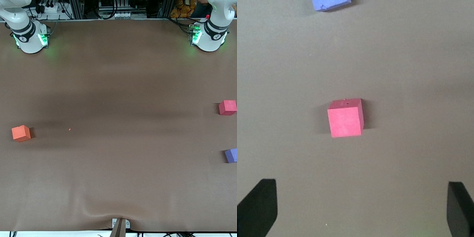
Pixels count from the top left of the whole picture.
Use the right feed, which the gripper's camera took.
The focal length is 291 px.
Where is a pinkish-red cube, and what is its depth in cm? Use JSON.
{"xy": [346, 119], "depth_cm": 56.3}
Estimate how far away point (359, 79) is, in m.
0.603
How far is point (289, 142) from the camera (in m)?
0.641
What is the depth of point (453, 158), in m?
0.638
